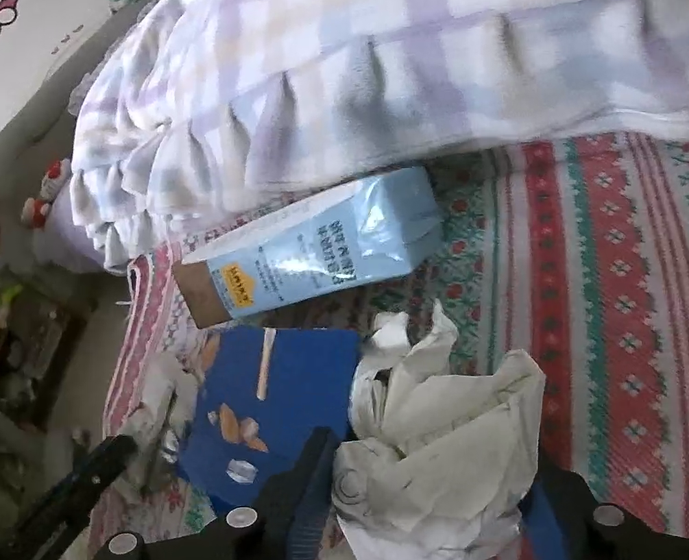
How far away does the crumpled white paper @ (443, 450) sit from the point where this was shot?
9.0 cm.
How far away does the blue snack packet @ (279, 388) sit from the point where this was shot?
15.6 cm.
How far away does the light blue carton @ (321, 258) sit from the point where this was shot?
15.2 cm.
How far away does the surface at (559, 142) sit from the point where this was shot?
16.7 cm.
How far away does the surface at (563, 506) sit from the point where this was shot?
6.9 cm.
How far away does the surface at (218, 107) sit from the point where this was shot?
20.5 cm.
